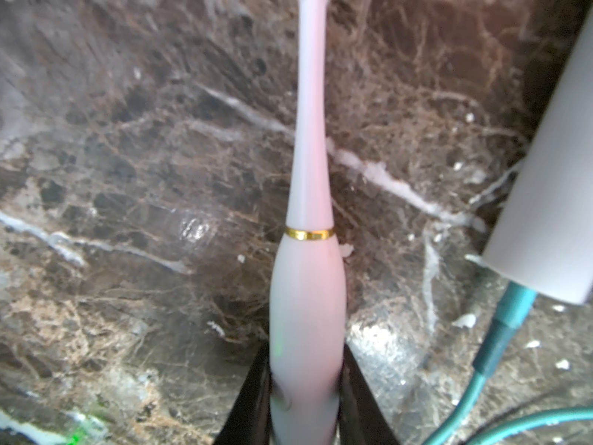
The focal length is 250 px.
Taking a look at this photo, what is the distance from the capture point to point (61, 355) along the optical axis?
97 millimetres

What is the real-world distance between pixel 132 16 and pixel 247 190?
5.3 cm

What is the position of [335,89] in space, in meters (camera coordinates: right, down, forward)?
(0.011, -0.035, 0.070)

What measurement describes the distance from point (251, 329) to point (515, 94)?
0.108m

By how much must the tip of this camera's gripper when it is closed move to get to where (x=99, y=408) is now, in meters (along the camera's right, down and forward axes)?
(-0.081, 0.021, 0.007)

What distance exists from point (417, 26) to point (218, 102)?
0.058 metres

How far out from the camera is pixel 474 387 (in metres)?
0.082

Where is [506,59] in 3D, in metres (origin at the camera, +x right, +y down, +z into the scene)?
(0.058, -0.042, 0.066)

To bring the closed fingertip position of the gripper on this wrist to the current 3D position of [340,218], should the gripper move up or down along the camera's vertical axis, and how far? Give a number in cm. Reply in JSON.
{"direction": "up", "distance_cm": 4.9}

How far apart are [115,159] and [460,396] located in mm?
144

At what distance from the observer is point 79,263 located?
0.286 feet

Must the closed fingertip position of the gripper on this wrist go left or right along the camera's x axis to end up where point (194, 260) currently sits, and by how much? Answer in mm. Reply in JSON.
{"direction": "left", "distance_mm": 37}

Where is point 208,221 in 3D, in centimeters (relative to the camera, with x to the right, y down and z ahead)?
(-2.8, 0.0, 8.1)

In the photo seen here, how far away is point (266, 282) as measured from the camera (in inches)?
3.40

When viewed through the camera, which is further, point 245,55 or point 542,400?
point 542,400

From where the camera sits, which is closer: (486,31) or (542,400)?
(486,31)

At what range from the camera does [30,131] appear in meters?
0.077

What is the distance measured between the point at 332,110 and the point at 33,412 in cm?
15.8

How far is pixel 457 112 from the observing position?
0.070m

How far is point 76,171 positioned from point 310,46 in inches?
3.09

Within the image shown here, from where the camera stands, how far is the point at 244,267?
85mm

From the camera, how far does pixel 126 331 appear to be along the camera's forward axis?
0.307 ft

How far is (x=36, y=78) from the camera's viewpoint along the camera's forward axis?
7.3 cm

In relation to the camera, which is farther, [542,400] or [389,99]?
[542,400]

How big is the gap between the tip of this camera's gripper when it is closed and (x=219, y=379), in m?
0.033
